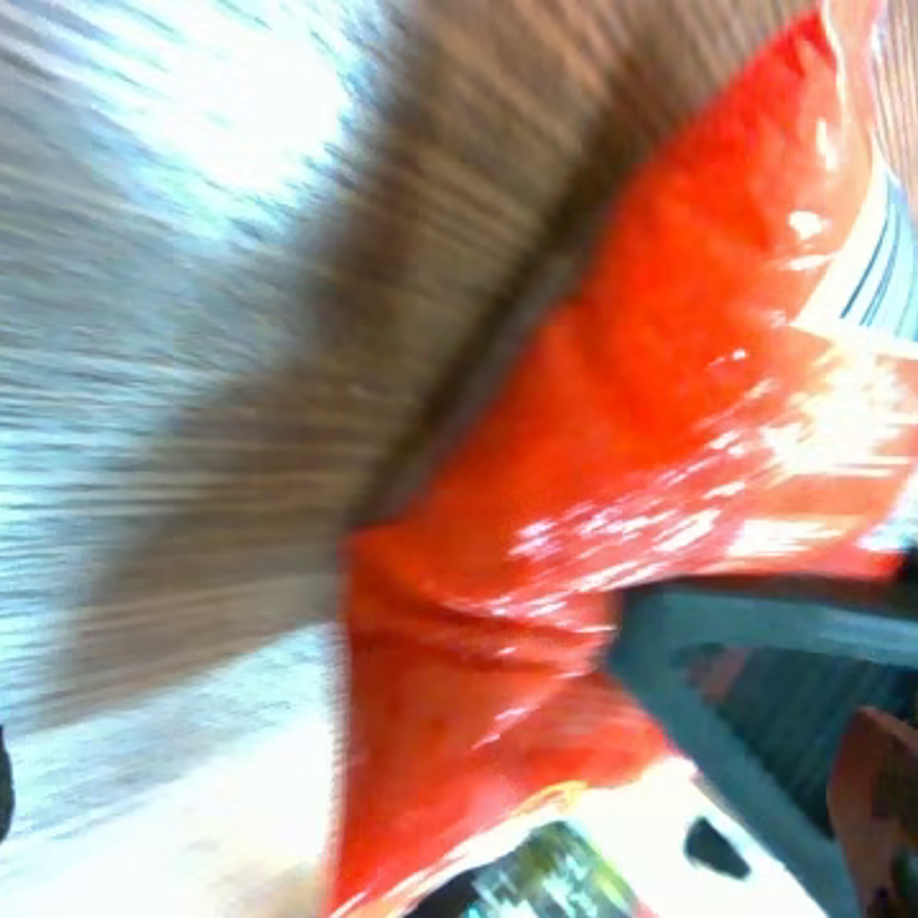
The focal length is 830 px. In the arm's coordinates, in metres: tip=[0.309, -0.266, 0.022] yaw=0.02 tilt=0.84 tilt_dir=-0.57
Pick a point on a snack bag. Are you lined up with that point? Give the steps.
Snack bag: at (710, 429)
Where the gripper would land, going straight down: (231, 557)
Offset right in the picture ≈ 0.051 m
Offset up in the picture ≈ 0.018 m
Picture right, in the arm's axes = (cos(yaw), sin(yaw)) = (cos(0.02), sin(0.02)) = (1.000, 0.020)
Picture up, in the arm's axes = (-sin(yaw), cos(yaw)) = (-0.020, 1.000)
Move = offset right · picture right + offset up · picture up = 0.051 · (1.000, 0.020) + 0.018 · (-0.020, 1.000) = (0.051, 0.019) m
Goal = tip + move = (0.309, -0.266) + (0.051, 0.019) = (0.360, -0.247) m
Distance to move = √(0.051² + 0.019²) = 0.054 m
Lined up (within 0.02 m)? 0.054 ≥ 0.02, so no
